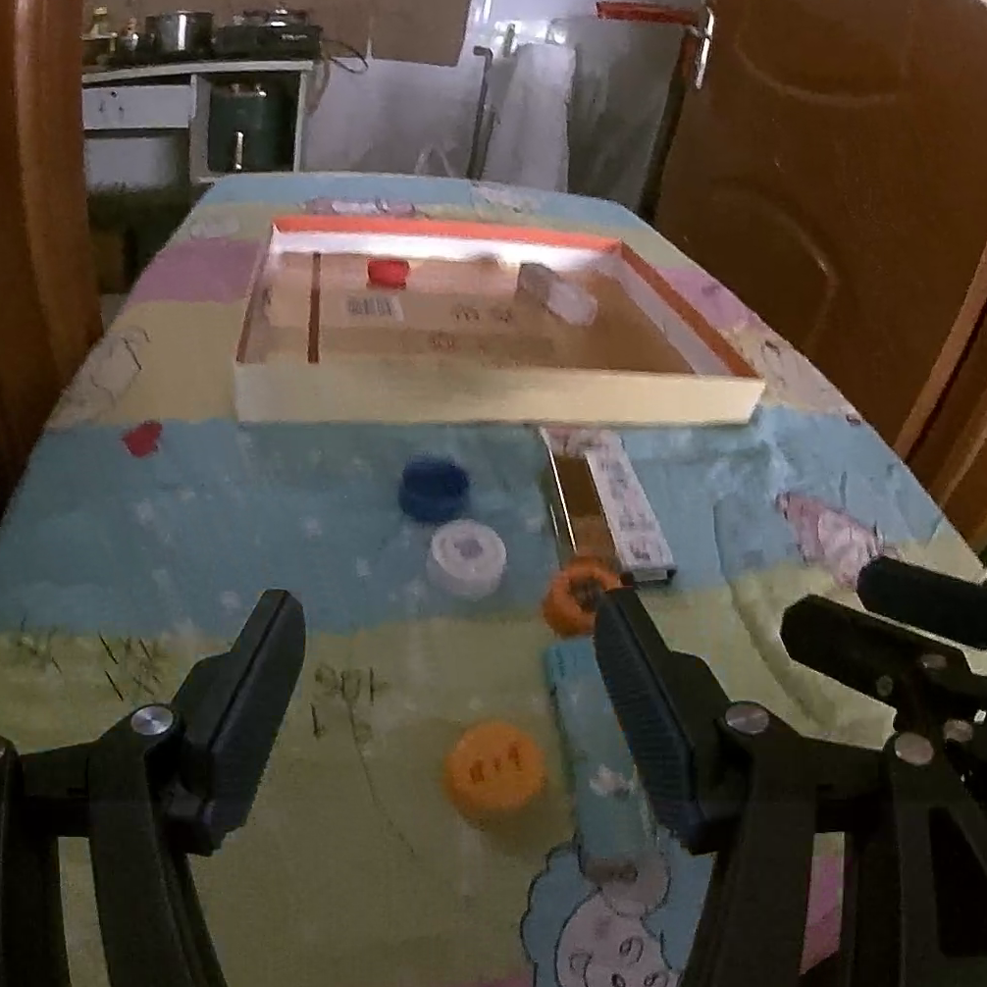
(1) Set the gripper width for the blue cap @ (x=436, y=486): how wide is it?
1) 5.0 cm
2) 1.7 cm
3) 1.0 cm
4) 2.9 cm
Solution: 4) 2.9 cm
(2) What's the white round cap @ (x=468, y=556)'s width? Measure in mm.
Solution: 29 mm
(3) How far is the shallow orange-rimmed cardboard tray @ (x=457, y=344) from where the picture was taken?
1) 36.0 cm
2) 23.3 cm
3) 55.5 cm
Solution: 1) 36.0 cm
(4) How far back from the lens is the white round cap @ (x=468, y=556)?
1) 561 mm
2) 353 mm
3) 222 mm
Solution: 3) 222 mm
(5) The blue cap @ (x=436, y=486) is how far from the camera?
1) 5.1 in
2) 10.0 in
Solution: 2) 10.0 in
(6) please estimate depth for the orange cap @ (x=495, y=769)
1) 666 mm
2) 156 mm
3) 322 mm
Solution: 2) 156 mm
